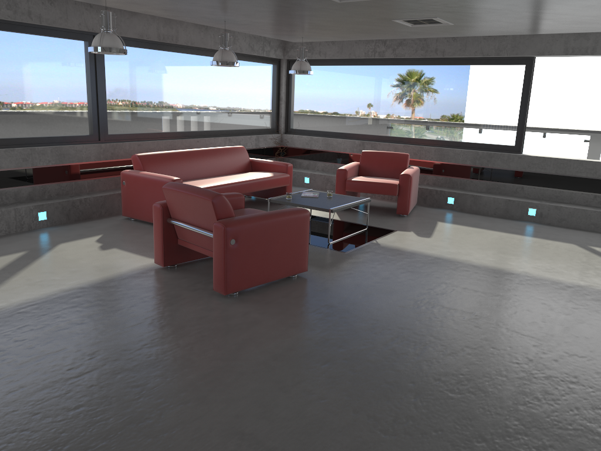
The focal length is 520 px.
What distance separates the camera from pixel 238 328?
3.91 meters

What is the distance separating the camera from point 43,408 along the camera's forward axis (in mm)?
2835

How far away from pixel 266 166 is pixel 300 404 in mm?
6037

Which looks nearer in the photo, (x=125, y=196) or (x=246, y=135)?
(x=125, y=196)

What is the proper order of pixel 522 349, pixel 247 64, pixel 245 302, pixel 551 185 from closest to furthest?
pixel 522 349
pixel 245 302
pixel 551 185
pixel 247 64

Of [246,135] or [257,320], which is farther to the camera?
[246,135]

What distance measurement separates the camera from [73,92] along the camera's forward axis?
23.2 ft

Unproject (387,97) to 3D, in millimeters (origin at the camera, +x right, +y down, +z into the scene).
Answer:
(1600, -2354, 9554)

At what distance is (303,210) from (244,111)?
18.1 feet

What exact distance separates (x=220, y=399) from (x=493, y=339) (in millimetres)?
2102

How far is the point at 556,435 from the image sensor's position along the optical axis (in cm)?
277

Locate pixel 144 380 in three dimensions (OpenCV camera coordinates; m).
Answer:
(-0.95, 0.94, 3.15)

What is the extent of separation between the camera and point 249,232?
4.47m

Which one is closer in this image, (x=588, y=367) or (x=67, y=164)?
(x=588, y=367)

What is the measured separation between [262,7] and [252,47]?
13.5 ft

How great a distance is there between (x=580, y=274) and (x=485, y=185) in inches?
132

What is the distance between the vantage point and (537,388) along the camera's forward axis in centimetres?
323

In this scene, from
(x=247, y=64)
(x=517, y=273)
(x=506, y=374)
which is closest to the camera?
(x=506, y=374)

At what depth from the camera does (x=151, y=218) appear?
22.2 ft

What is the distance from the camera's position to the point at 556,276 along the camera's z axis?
5397 millimetres

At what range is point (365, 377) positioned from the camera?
328 centimetres

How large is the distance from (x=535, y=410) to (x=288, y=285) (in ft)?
7.93

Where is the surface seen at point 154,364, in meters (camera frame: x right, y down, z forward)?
(-0.94, 0.89, 3.34)
